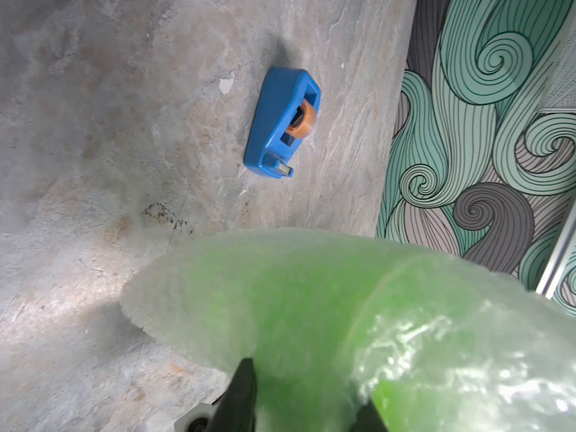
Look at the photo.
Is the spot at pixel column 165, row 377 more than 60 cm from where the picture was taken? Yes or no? No.
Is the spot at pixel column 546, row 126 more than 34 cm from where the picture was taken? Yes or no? Yes.
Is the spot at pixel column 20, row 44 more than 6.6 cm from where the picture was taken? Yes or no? Yes.
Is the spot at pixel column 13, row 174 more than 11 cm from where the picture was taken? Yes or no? Yes.
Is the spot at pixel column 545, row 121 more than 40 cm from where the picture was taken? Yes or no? Yes.
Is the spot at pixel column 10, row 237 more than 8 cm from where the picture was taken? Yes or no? Yes.
